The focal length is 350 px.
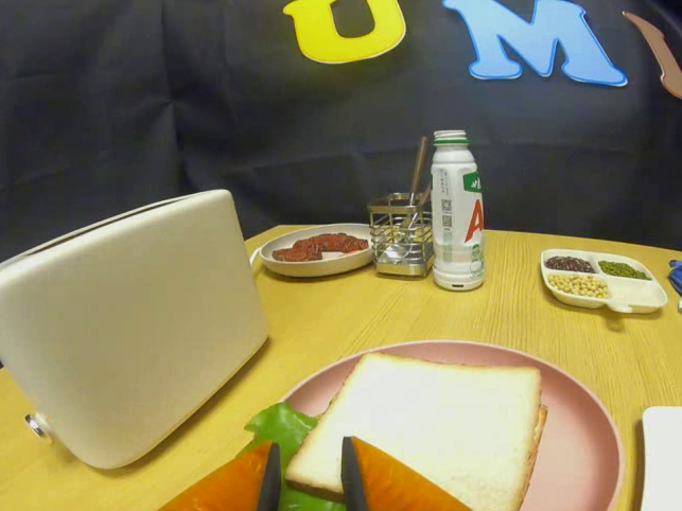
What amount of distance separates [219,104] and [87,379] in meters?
1.046

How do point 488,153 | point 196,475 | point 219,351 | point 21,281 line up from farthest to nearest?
point 488,153 → point 219,351 → point 196,475 → point 21,281

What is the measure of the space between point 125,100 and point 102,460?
117.7cm

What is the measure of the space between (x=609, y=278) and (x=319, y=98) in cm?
77.6

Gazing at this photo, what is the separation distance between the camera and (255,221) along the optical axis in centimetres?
103.6

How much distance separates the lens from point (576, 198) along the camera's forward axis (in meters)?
0.599

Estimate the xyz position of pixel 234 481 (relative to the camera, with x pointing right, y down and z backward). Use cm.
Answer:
(-3.6, 8.8, -9.1)

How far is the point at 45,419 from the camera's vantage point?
0.149 meters

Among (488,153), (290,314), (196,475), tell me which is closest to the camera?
(196,475)

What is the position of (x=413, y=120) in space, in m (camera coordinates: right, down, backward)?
(0.166, -0.357, -0.725)

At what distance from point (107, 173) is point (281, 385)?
976mm

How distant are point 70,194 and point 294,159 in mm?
649

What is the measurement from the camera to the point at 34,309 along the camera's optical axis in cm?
13.3

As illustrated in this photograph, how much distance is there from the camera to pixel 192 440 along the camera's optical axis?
0.672ft

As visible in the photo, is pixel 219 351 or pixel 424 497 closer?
pixel 424 497

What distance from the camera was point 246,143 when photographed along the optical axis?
957mm

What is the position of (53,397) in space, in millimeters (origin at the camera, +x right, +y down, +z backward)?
(-178, 92, -142)

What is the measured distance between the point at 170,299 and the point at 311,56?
0.854 metres

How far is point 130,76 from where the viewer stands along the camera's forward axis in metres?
0.870

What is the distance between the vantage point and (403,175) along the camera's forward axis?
0.782m

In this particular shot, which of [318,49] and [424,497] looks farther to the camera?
[318,49]

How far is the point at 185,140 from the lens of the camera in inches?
42.10

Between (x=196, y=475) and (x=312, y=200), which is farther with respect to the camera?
(x=312, y=200)
